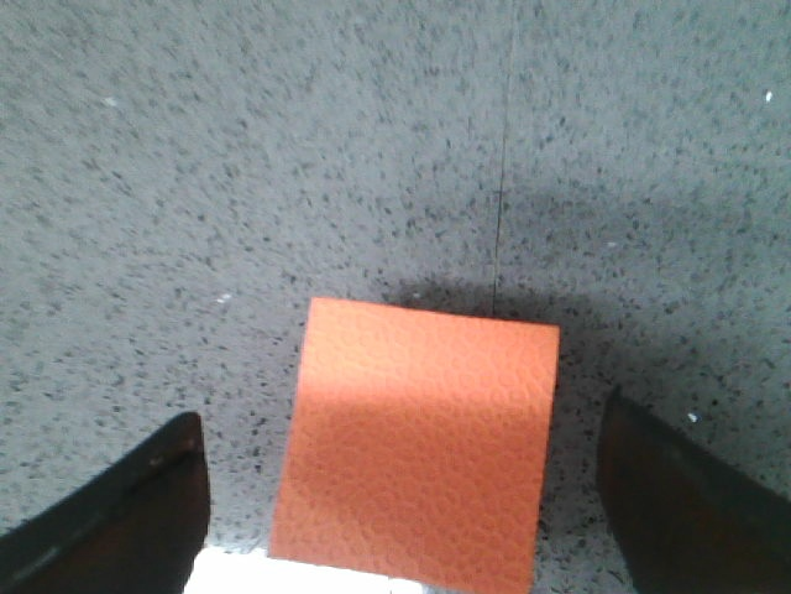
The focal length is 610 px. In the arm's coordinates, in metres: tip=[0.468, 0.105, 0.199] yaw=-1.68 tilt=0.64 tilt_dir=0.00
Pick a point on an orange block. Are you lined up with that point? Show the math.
Orange block: pixel (413, 470)
Going straight down, the gripper lands at: (415, 450)
Gap right in the image: about -0.001 m
Gap up in the image: about -0.004 m
Image right, in the arm's axes = (cos(yaw), sin(yaw)) = (cos(-1.68), sin(-1.68)) = (-0.109, -0.994)
Image up, in the arm's axes = (-sin(yaw), cos(yaw)) = (0.994, -0.109)
Move = gap right * image right + gap up * image up = -0.001 * (-0.109, -0.994) + (-0.004) * (0.994, -0.109) = (-0.004, 0.001) m
Target = tip + move = (0.468, 0.105) + (-0.004, 0.001) = (0.464, 0.106) m
Length of the move = sqrt((-0.004)^2 + 0.001^2) = 0.004 m
Lined up (within 0.02 m)? 0.004 < 0.02, so yes
